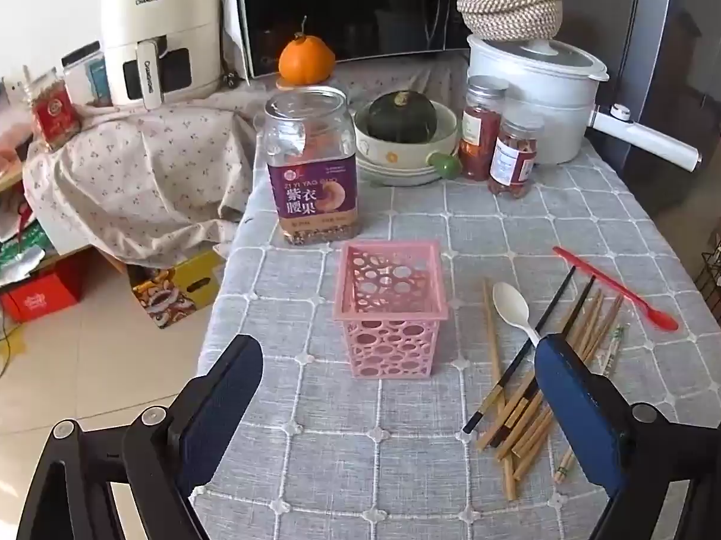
Operator: Turning the image 90 degrees clockwise, in which half would the white spoon seen at (x=508, y=302) land, bottom or top?
Robot: bottom
Operator: Suppose the squash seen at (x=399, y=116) was accidentally set down in the red spoon seen at (x=664, y=320)'s spot. To return it, should it go right or left in this view?
Robot: left
Operator: To get the red spoon seen at (x=664, y=320) out of the picture by the shortest sideways route, do I slide it left or right?
Robot: right
Operator: If a robot sorting these two by position mixed up its rule and ordered them left-to-right instead of right-to-left, which comes first, the white spoon seen at (x=508, y=302) or the squash?
Robot: the squash
Operator: Tearing strips off a print of this image starting at its top, which of the red spoon seen at (x=664, y=320) or the squash is torn away first?
Robot: the squash
